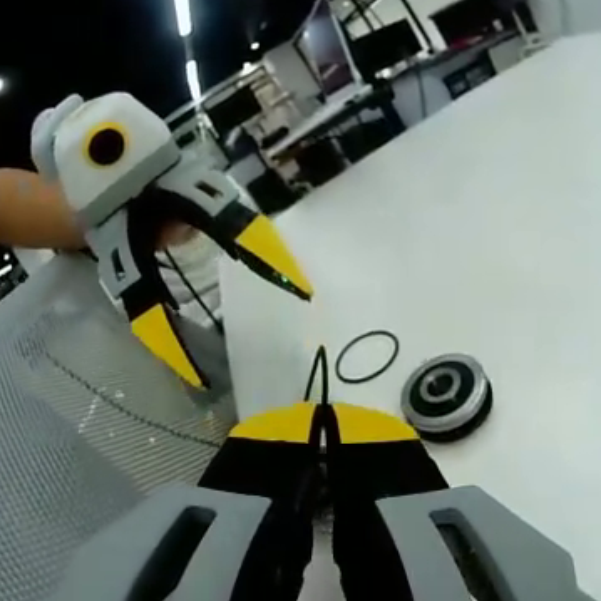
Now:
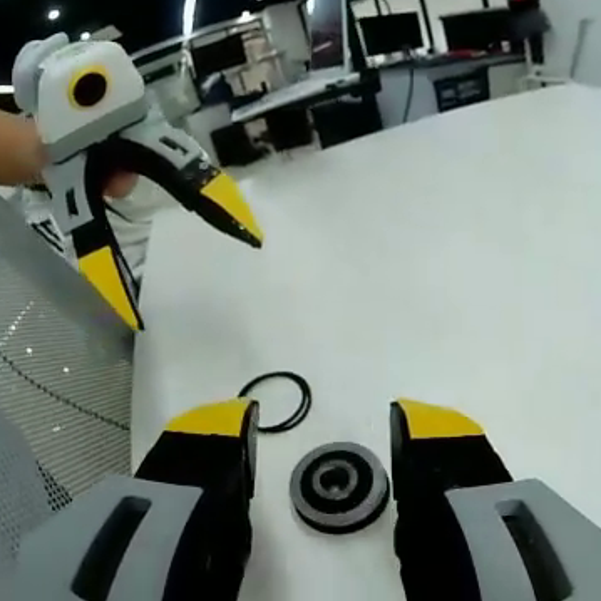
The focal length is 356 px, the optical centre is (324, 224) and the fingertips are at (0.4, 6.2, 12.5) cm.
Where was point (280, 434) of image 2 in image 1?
[375, 378]
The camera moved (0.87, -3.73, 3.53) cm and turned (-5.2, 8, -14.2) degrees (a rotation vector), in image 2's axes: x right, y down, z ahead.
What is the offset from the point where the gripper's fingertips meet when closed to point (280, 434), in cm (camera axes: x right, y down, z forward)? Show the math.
Same point in image 1: (375, 378)
Lens distortion: too large to triangulate
Depth by eye ≈ 16.5 cm
Right of the camera ≈ -2.3 cm
Down from the camera ≈ 11.2 cm
From the fingertips = (right, down, depth) - fingertips = (-2.3, 11.2, 16.5) - (0.4, 6.2, 12.5) = (-2.7, 5.0, 4.0) cm
Would closing now pinch that exact spot? no
